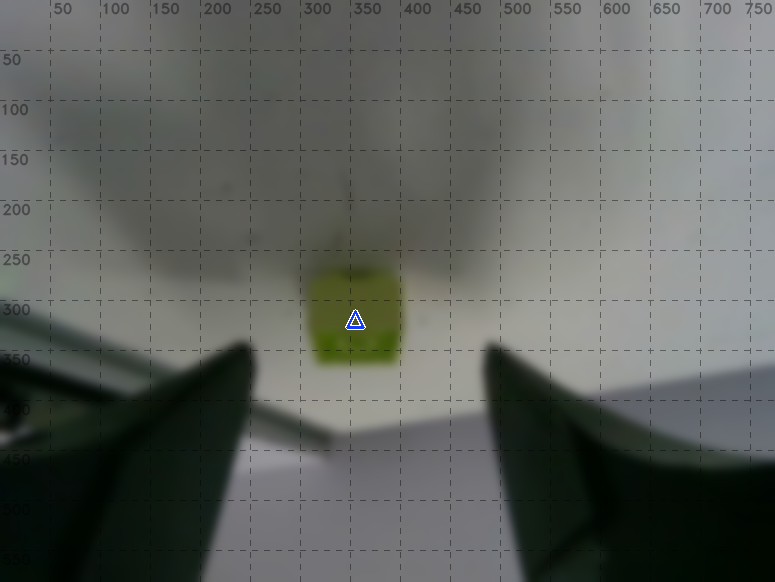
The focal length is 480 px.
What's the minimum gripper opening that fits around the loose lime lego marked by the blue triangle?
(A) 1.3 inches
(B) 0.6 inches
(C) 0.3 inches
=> (A) 1.3 inches
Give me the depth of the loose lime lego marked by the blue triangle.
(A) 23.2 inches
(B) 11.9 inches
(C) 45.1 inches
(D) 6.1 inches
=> (D) 6.1 inches
